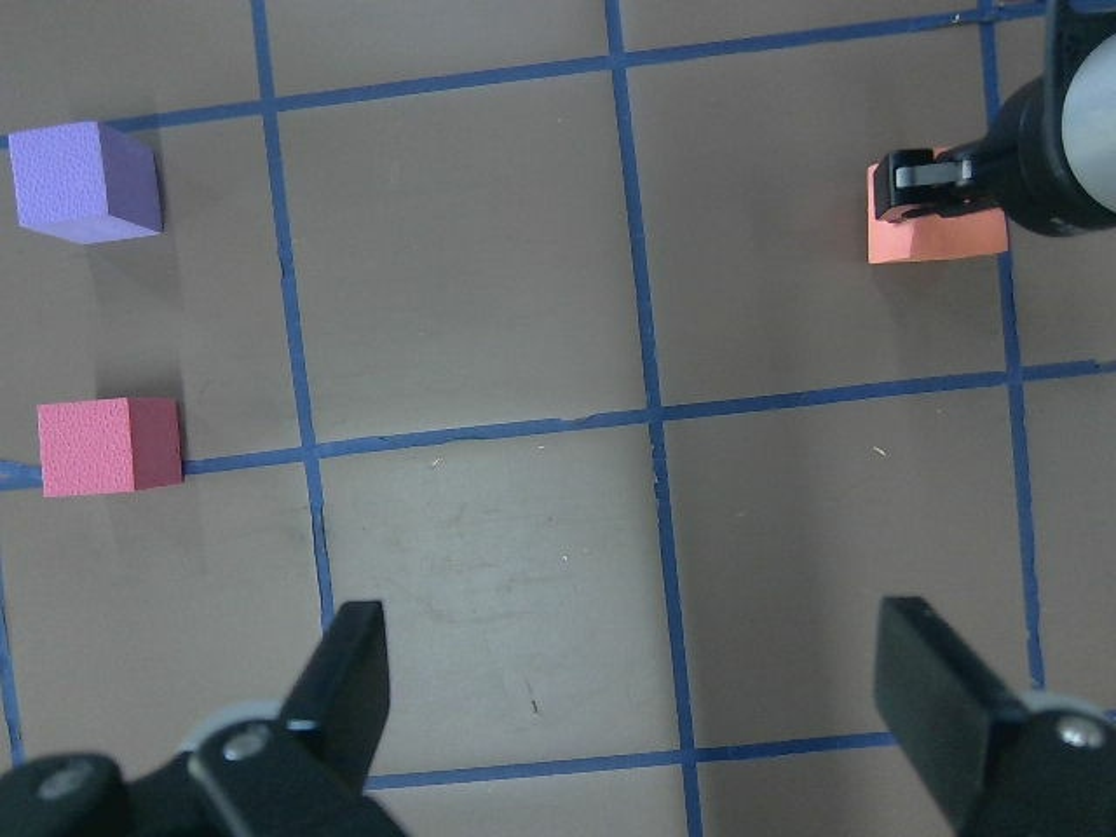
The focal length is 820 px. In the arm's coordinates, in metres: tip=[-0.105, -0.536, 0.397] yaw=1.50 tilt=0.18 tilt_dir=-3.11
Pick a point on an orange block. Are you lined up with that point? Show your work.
Orange block: at (925, 239)
Going straight down, the gripper lands at: (615, 459)
Offset right in the image ≈ 0.184 m
Offset up in the image ≈ 0.131 m
Image right, in the arm's axes = (cos(yaw), sin(yaw)) = (cos(1.50), sin(1.50)) = (0.071, 0.997)
Image up, in the arm's axes = (-sin(yaw), cos(yaw)) = (-0.997, 0.071)
Move = offset right × image right + offset up × image up = 0.184 × (0.071, 0.997) + 0.131 × (-0.997, 0.071) = (-0.118, 0.193) m
Goal = tip + move = (-0.105, -0.536) + (-0.118, 0.193) = (-0.223, -0.343) m
Distance to move = √((-0.118)² + 0.193²) = 0.226 m
Lined up (within 0.02 m)? 0.226 ≥ 0.02, so no
